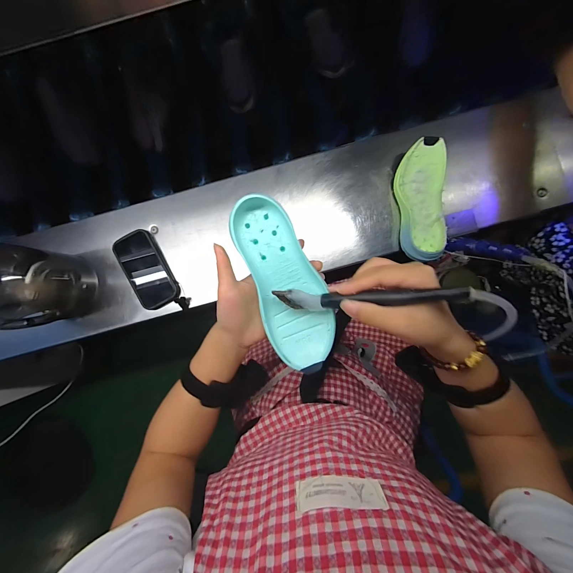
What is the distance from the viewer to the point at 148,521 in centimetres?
21.2

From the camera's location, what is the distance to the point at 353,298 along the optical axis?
0.234 m

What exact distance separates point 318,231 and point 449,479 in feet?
1.898

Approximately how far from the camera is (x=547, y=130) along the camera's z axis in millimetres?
538

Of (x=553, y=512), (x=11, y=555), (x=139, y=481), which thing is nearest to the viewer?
(x=553, y=512)

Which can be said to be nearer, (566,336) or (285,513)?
(285,513)

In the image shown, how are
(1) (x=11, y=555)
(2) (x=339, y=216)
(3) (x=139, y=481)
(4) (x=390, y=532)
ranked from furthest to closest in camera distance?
(1) (x=11, y=555) → (2) (x=339, y=216) → (3) (x=139, y=481) → (4) (x=390, y=532)

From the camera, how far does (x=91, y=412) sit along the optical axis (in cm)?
125.9

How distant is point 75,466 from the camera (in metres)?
1.221

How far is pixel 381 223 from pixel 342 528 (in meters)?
0.479

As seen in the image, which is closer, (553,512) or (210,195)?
(553,512)

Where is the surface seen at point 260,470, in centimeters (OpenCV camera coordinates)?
(-2.5, 17.3, 24.3)

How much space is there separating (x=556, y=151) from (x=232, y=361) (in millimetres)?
761

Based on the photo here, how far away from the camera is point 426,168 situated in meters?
0.507

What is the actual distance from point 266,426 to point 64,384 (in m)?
1.210

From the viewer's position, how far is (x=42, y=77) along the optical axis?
0.548 meters

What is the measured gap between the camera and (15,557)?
1159 mm

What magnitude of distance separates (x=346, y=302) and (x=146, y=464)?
0.288 m

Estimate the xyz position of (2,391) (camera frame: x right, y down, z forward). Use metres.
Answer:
(-0.972, 0.361, 0.883)

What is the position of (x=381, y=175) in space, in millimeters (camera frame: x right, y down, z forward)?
(196, -230, 535)

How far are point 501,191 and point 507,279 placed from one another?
343mm

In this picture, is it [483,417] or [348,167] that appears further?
[348,167]

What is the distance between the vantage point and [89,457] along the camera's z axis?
1.256 metres
